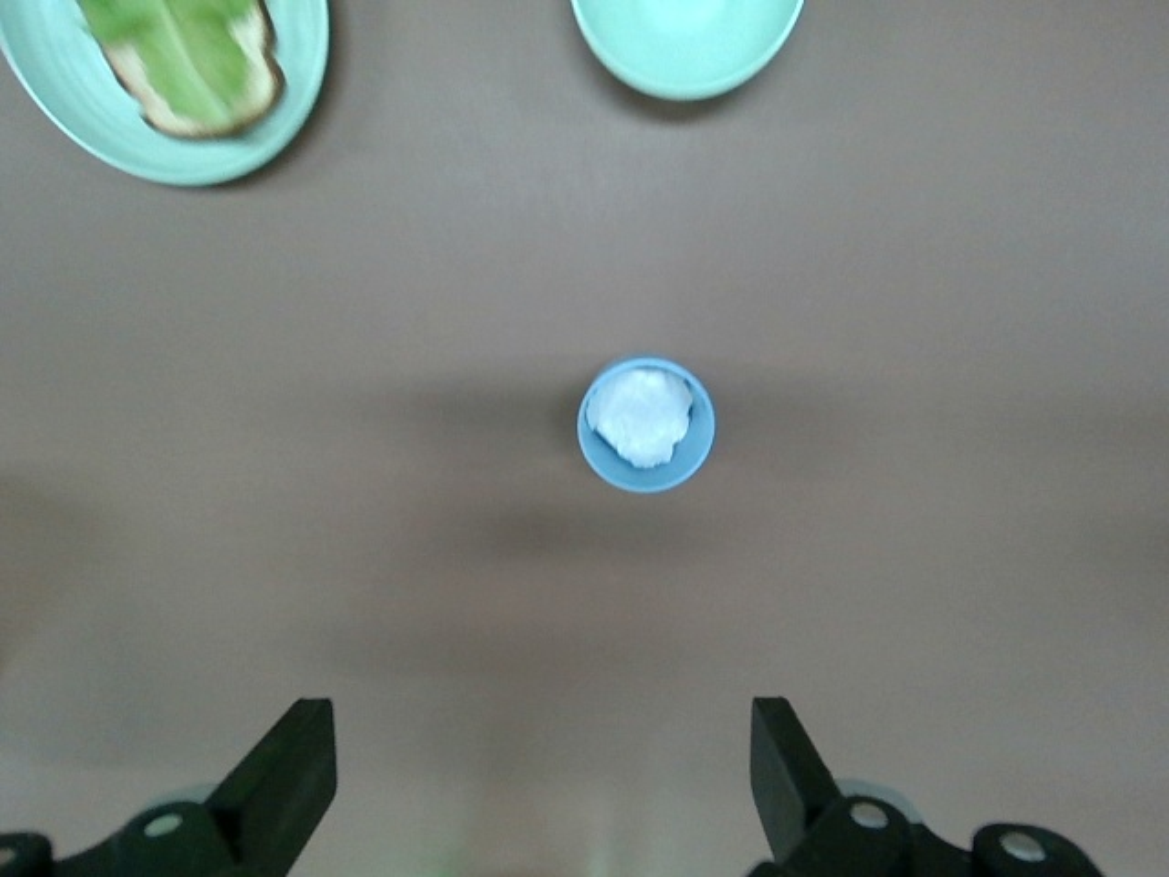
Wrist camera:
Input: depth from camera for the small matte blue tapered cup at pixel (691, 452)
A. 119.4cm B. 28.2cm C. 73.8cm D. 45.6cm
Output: D
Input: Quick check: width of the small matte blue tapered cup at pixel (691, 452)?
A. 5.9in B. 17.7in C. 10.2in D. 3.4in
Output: D
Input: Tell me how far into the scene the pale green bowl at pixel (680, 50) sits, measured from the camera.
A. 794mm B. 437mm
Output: B
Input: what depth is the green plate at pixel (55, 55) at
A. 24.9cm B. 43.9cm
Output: B
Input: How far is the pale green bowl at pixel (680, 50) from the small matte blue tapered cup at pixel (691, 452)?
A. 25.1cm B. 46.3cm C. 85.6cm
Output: A
